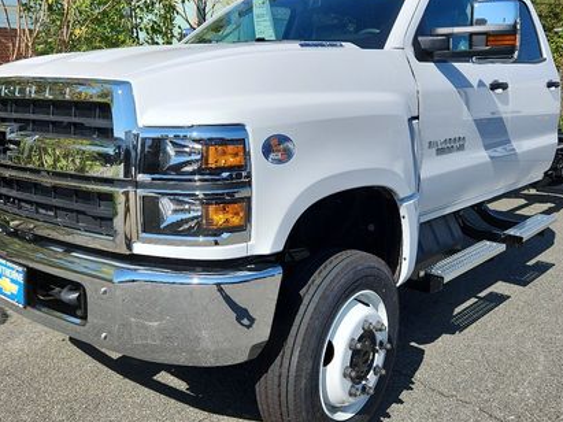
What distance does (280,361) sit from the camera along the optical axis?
2557 mm

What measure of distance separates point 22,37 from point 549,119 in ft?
14.6

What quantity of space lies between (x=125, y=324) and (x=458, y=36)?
2.28 metres

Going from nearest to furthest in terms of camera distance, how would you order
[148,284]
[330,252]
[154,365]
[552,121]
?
[148,284]
[330,252]
[154,365]
[552,121]

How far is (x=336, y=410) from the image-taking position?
2.84 meters

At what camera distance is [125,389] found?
3.42m

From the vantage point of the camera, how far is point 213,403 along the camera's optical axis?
3299 millimetres

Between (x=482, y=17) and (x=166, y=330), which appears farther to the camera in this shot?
(x=482, y=17)

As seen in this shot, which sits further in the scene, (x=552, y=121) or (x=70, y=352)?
(x=552, y=121)

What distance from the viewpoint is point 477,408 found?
10.6ft

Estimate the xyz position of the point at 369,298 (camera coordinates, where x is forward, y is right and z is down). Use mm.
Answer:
(2896, 393, 388)

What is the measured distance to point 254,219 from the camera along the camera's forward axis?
7.47 feet

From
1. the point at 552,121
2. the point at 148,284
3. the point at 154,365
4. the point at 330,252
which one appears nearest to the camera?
the point at 148,284

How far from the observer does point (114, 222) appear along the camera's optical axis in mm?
2324

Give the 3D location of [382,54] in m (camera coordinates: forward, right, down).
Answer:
(3.12, 0.50, -0.77)

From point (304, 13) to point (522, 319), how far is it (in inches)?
99.9

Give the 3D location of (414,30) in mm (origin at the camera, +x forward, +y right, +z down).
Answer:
(3378, 708, -960)

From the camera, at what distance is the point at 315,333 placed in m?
2.56

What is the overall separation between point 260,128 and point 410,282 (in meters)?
1.67

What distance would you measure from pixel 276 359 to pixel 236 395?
2.96ft

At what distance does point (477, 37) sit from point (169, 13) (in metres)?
3.84

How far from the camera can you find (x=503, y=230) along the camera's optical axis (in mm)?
4545

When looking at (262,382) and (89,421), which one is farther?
(89,421)
